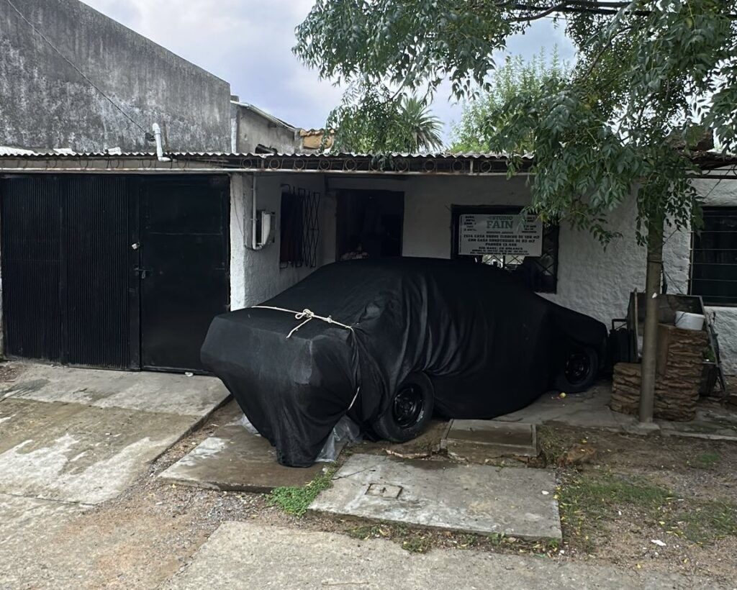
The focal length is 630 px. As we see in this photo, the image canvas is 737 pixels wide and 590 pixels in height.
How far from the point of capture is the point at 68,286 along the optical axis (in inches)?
300

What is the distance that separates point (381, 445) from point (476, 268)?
217 cm

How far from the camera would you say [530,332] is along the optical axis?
6238 mm

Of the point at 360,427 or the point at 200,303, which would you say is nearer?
the point at 360,427

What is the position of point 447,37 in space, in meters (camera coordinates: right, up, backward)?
(0.60, 1.97, -4.81)

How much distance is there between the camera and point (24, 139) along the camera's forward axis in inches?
363

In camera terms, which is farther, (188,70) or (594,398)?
(188,70)

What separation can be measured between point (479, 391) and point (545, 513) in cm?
180

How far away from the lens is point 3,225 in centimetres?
784

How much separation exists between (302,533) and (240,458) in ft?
4.24

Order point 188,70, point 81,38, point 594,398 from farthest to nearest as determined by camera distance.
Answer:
point 188,70, point 81,38, point 594,398

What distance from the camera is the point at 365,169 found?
5.71 metres

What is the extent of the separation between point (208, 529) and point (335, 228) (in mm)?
5402

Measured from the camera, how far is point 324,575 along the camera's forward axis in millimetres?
3510

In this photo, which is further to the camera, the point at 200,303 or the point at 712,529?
the point at 200,303

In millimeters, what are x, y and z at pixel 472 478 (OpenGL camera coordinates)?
(778, -1371, -4707)

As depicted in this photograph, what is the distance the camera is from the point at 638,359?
6777 millimetres

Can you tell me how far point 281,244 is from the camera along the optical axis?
7988 millimetres

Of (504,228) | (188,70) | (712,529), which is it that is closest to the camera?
(712,529)

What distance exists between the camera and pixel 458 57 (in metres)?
4.87

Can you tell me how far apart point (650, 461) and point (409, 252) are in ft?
13.9

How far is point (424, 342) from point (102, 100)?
27.3 feet

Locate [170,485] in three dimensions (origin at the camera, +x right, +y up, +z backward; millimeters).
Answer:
(-1490, -1436, -4742)
